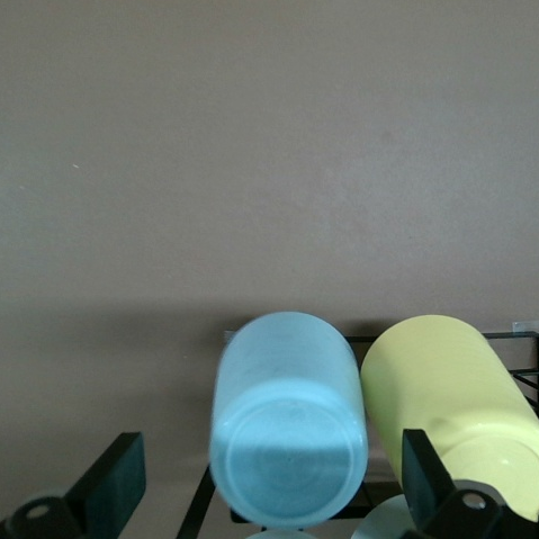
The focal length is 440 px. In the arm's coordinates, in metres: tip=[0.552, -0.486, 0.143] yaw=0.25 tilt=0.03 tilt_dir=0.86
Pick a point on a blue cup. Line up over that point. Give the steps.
Blue cup: pixel (288, 421)
Where the gripper would land: (275, 438)
Gap right in the image ≈ 0.005 m
Gap up in the image ≈ 0.008 m
Image right, in the arm's axes = (cos(yaw), sin(yaw)) = (cos(0.25), sin(0.25)) = (0.969, 0.247)
Image up, in the arm's axes = (-sin(yaw), cos(yaw)) = (-0.247, 0.969)
Move = gap right · image right + gap up · image up = 0.005 · (0.969, 0.247) + 0.008 · (-0.247, 0.969) = (0.003, 0.009) m
Target = tip + move = (0.552, -0.486) + (0.003, 0.009) = (0.555, -0.477) m
Distance to move = √(0.003² + 0.009²) = 0.009 m
Lined up before the move (within 0.02 m)? 0.009 < 0.02, so yes
